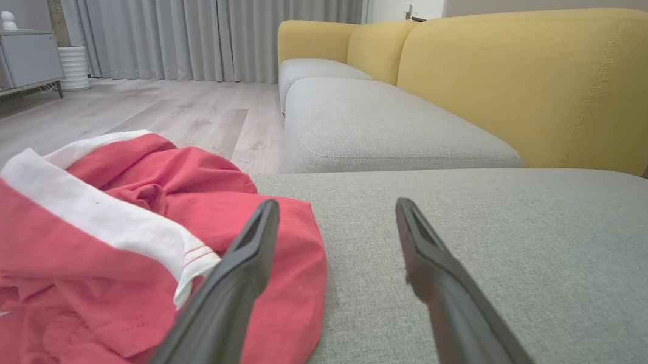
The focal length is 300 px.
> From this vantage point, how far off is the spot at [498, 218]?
Around 0.320 meters.
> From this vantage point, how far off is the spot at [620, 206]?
Around 0.371 meters.
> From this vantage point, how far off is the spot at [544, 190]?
Around 0.402 meters.
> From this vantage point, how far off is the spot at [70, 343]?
Around 0.143 meters.
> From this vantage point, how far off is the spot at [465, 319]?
Around 0.065 meters.
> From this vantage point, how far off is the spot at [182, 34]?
Around 3.127 meters.
